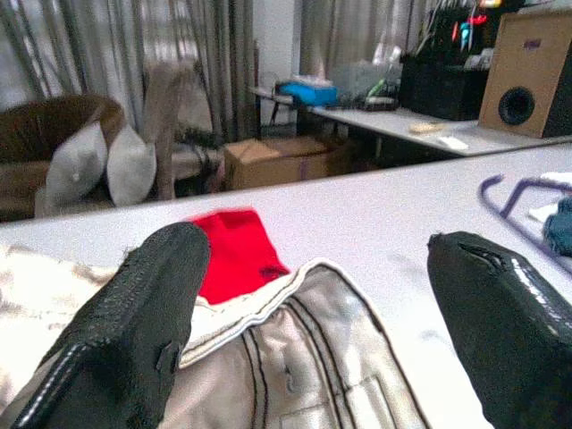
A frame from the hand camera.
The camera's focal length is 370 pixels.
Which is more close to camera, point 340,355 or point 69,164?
Point 340,355
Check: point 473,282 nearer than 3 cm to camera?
No
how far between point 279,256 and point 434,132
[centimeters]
81.2 cm
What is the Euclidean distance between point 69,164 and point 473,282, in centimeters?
124.2 cm
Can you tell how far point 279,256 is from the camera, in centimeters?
46.0 cm
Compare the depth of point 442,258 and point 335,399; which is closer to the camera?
Point 442,258
